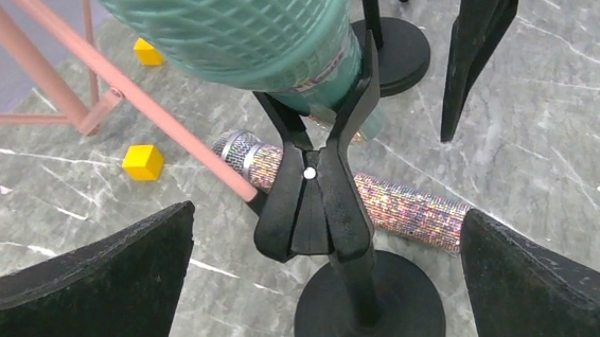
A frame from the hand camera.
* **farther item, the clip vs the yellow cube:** the yellow cube
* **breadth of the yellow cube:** 1.4 inches
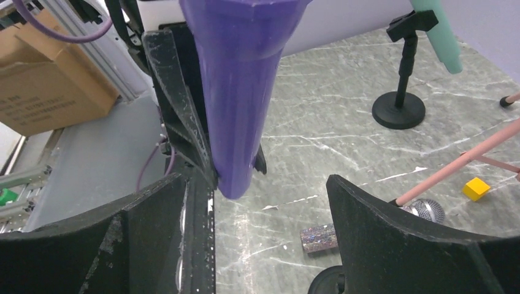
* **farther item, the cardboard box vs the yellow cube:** the cardboard box
